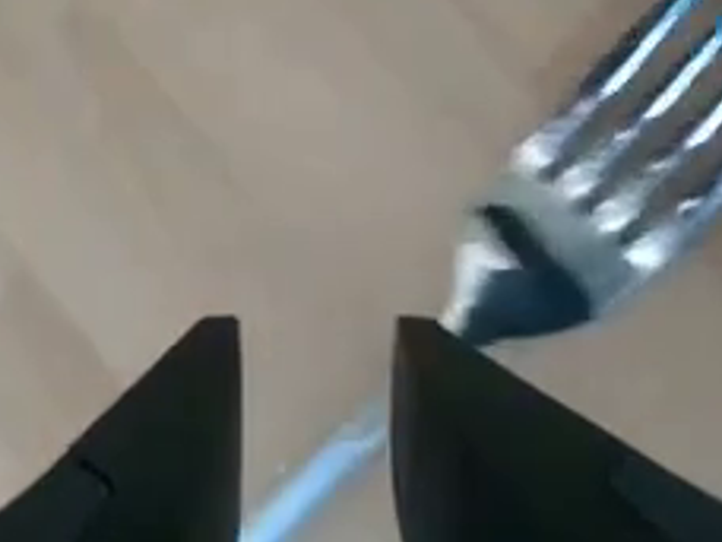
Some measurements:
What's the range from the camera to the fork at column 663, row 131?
154mm
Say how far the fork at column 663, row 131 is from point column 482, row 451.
89mm
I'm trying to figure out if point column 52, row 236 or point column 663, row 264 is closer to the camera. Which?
point column 663, row 264
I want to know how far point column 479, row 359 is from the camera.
95mm
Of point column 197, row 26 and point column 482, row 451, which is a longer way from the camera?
point column 197, row 26
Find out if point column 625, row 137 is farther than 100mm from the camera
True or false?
true
